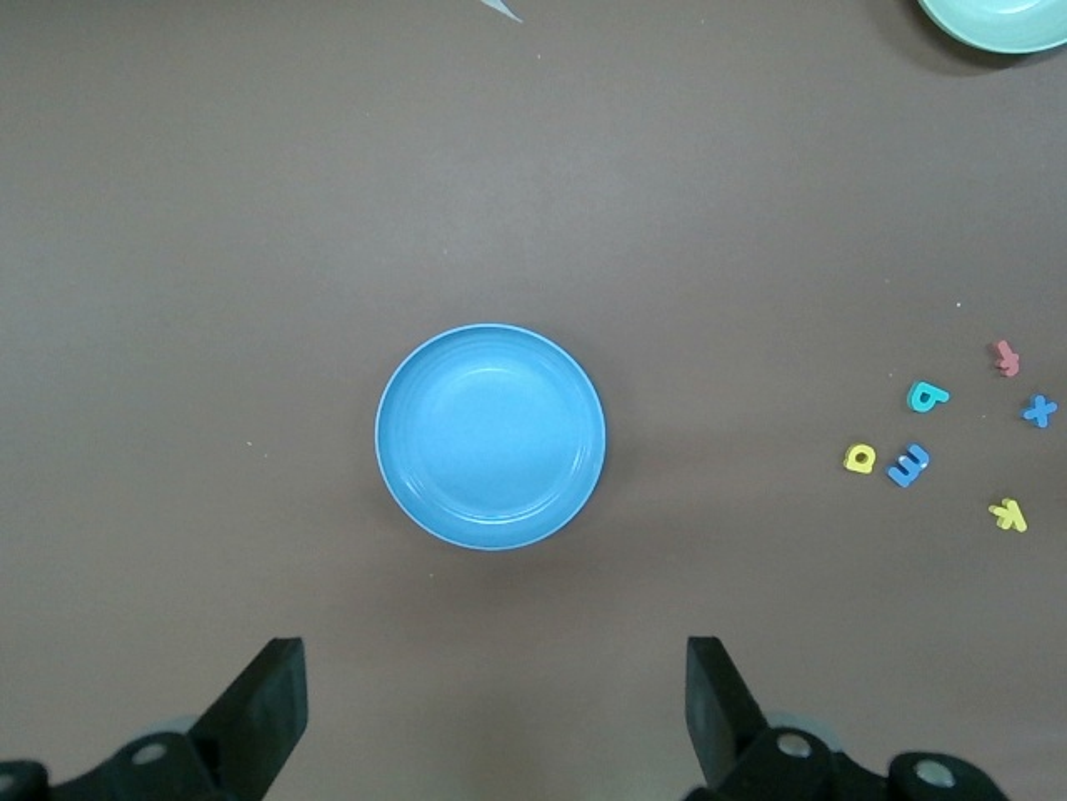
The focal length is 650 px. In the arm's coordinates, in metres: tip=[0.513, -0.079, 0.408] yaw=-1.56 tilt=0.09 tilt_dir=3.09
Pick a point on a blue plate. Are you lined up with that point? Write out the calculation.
Blue plate: pixel (490, 441)
Spot straight below the gripper: (529, 396)
Gap right in the picture ≈ -0.034 m
Gap up in the picture ≈ -0.039 m
Picture right, in the arm's axes = (cos(yaw), sin(yaw)) = (cos(-1.56), sin(-1.56)) = (0.011, -1.000)
Picture up, in the arm's axes = (-sin(yaw), cos(yaw)) = (1.000, 0.011)
Move = gap right × picture right + gap up × picture up = -0.034 × (0.011, -1.000) + (-0.039) × (1.000, 0.011) = (-0.039, 0.034) m
Target = tip + move = (0.513, -0.079) + (-0.039, 0.034) = (0.474, -0.045) m
Length of the move = √((-0.039)² + 0.034²) = 0.052 m
Lined up (within 0.02 m)? 0.052 ≥ 0.02, so no
